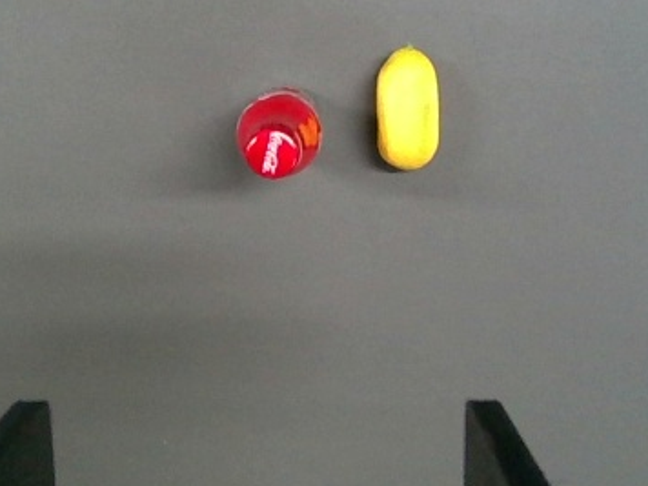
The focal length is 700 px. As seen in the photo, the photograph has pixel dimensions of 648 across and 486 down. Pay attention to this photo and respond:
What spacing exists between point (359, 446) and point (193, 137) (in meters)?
0.291

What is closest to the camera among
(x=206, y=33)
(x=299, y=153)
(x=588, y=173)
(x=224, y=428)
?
(x=299, y=153)

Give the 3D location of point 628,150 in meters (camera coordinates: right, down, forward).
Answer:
(0.235, -0.073, 0.546)

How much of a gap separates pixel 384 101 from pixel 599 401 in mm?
315

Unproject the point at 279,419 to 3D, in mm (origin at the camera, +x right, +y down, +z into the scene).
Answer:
(-38, 145, 598)

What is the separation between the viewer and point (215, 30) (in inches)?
20.19

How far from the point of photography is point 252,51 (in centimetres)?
51.8

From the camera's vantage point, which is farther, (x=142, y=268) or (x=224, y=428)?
(x=224, y=428)

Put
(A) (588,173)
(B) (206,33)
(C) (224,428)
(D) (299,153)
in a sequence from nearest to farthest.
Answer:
(D) (299,153)
(B) (206,33)
(A) (588,173)
(C) (224,428)

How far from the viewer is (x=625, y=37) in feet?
1.717

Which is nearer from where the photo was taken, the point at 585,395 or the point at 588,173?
the point at 588,173

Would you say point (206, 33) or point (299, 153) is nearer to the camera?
point (299, 153)

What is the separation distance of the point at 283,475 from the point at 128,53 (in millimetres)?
370

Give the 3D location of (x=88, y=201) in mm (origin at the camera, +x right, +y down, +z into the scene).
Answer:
(-186, -33, 545)

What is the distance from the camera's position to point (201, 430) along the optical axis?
0.599m

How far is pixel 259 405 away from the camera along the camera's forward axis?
594mm

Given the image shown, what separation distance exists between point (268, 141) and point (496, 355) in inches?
12.69

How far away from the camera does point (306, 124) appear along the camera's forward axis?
15.59 inches

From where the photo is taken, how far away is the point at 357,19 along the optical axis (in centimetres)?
51.4

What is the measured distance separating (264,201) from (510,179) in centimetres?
19.2

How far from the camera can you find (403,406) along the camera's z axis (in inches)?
23.53

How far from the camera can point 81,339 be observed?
57.5 cm

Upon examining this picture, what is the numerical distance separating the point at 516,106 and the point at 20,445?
476 mm
